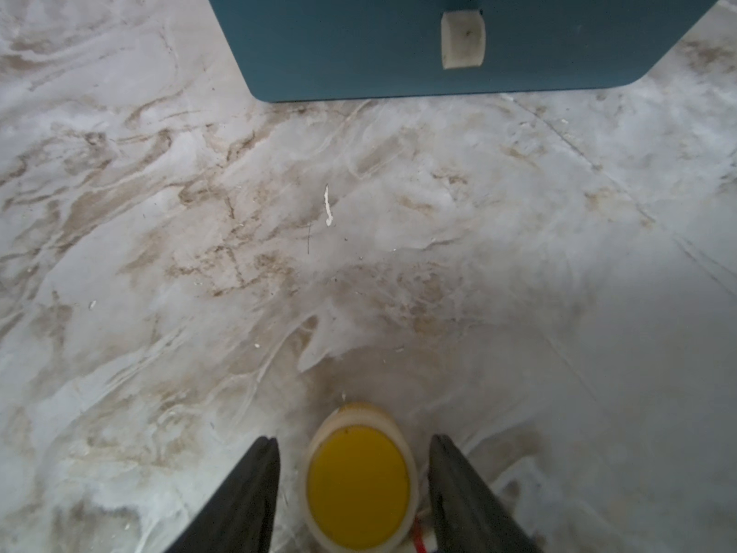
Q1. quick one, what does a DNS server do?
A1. It translates domain names into IP addresses.

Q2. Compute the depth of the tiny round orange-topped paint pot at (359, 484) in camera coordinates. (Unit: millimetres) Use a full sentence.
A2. The image puts the tiny round orange-topped paint pot at (359, 484) at a depth of 92 mm.

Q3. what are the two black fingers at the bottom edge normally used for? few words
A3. gripping and holding objects

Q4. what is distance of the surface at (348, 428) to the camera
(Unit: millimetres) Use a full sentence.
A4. The distance from the camera to the surface at (348, 428) is 95 mm.

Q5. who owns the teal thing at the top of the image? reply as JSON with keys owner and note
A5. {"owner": null, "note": "can't tell ownership from a photo"}

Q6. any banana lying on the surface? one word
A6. No

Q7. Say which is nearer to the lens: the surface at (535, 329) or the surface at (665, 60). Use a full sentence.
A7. In this photo, of the surface at (535, 329) and the surface at (665, 60), the one closer to the camera is the surface at (535, 329).

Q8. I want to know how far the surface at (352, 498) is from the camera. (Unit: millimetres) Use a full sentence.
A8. As far as I can tell, the surface at (352, 498) is 91 mm from the camera.

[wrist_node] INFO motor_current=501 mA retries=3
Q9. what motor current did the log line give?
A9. The log gives a motor current of 501 mA.

